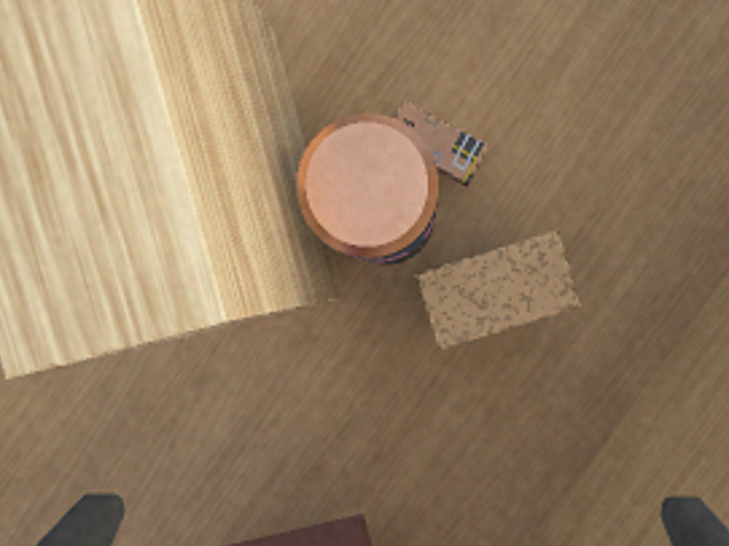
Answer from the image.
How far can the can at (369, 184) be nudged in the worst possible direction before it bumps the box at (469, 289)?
0.4 in.
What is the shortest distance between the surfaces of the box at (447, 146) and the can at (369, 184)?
0.3 in.
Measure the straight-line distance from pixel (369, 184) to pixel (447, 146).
5.1 in.
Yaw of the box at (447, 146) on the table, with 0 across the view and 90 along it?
28 degrees.
